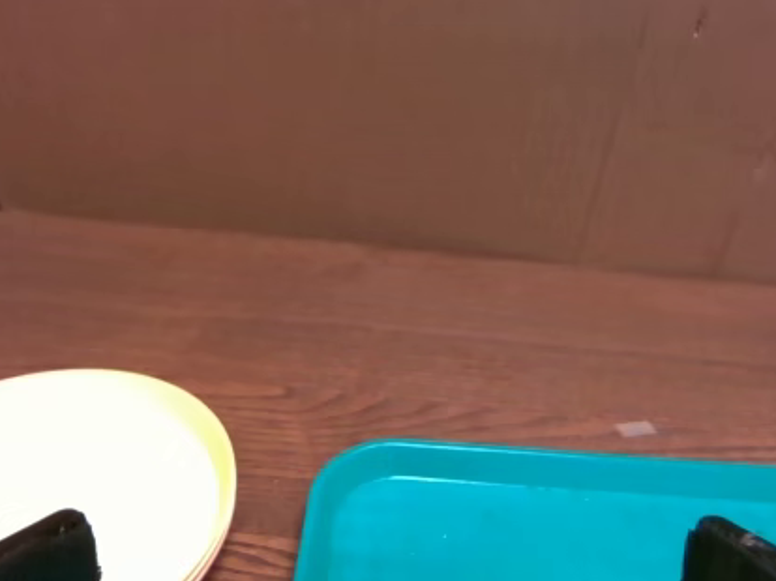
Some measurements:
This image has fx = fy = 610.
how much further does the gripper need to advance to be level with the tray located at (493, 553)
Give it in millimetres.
148
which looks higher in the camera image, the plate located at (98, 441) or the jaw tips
the plate located at (98, 441)
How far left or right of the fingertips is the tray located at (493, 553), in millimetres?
right: 51
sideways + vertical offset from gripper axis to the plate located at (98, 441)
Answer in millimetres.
left: 160 and down: 129
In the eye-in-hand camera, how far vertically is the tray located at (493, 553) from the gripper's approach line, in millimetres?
down: 158
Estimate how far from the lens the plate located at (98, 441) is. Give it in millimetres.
332
